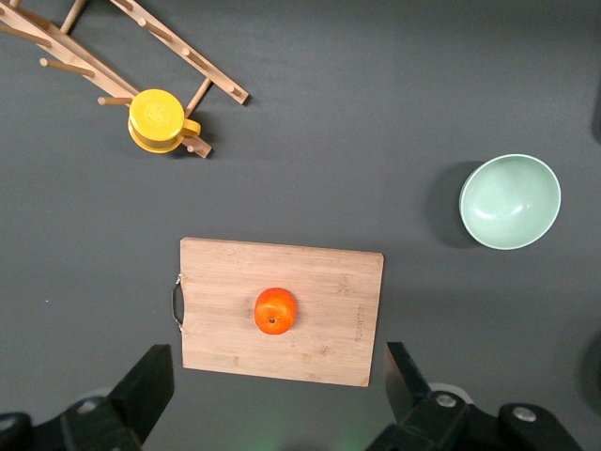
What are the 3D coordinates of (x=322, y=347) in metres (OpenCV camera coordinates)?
(0.033, 0.199, 0.616)

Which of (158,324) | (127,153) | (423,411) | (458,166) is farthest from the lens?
(158,324)

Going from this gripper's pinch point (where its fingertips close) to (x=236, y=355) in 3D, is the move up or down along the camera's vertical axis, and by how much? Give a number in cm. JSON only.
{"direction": "down", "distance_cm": 15.8}

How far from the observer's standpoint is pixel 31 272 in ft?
2.097

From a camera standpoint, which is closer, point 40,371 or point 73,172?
point 73,172

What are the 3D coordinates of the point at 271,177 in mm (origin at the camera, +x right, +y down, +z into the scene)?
(-49, -82, 571)

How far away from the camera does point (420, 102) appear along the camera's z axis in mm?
530

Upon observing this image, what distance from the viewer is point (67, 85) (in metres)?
0.566

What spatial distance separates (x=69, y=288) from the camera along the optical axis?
0.640 m

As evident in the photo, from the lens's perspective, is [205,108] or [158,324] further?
[158,324]

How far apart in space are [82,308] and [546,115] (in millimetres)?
817

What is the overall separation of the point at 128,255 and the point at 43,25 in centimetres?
35.6

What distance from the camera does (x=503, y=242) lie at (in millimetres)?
526

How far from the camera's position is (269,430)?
668 mm

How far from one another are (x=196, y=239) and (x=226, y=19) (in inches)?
13.25

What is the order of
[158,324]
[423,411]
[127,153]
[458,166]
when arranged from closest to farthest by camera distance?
[423,411] < [458,166] < [127,153] < [158,324]

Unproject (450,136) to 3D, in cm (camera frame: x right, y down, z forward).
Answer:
(21.8, -13.7, 53.7)

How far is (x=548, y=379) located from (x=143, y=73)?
821mm

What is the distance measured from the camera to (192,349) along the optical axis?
63.9cm

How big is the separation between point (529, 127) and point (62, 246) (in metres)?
0.773

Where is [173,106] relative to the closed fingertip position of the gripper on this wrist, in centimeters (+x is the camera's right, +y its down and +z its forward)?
(-15.7, -22.1, 30.3)

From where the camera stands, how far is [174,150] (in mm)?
574

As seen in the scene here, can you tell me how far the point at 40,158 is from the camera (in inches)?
23.38

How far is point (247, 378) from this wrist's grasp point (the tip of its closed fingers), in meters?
0.533

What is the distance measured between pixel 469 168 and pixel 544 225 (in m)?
0.129

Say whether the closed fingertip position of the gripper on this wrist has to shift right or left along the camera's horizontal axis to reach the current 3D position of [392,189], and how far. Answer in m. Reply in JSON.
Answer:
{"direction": "right", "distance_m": 0.147}
